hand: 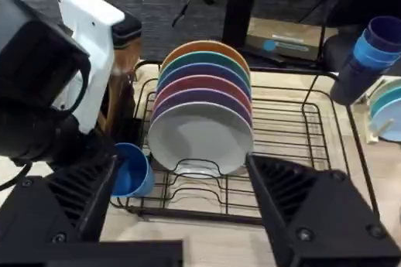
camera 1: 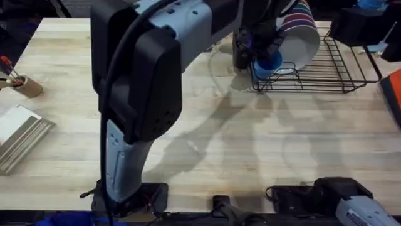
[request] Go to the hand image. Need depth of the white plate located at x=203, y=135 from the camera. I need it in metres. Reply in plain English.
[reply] From where the picture was taken, the white plate located at x=203, y=135 is about 0.480 metres away.
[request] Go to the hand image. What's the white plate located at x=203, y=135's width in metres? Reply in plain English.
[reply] The width of the white plate located at x=203, y=135 is 0.172 metres.
